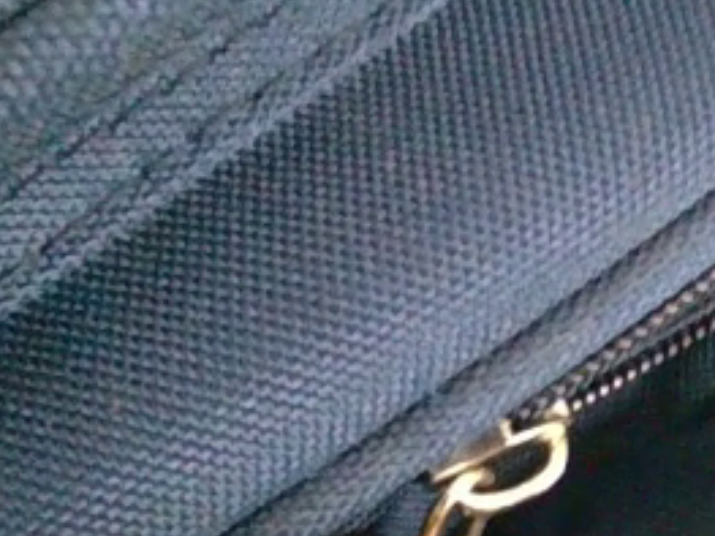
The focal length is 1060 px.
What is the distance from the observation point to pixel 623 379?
0.285 feet

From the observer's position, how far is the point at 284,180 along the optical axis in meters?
0.074

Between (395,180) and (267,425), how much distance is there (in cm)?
1.9

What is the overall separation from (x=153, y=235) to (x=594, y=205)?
1.21 inches

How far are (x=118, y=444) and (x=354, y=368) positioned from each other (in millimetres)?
17

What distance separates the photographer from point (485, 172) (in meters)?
0.075

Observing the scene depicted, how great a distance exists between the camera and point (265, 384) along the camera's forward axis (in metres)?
0.073

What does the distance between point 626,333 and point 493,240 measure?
0.015 meters

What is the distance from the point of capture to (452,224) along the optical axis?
0.075 meters

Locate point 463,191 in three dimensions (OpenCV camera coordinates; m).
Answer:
(0.008, -0.005, 0.075)

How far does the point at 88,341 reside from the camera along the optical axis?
0.072m

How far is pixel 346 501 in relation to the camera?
7.7 cm

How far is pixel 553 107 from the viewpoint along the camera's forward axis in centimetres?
7.7

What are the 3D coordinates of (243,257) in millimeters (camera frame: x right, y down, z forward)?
(-8, -1, 73)

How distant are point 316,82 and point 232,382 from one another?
21mm

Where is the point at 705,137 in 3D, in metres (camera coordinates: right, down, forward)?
(0.026, -0.010, 0.077)

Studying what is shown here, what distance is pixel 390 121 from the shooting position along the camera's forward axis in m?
0.075

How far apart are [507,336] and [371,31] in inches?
0.93
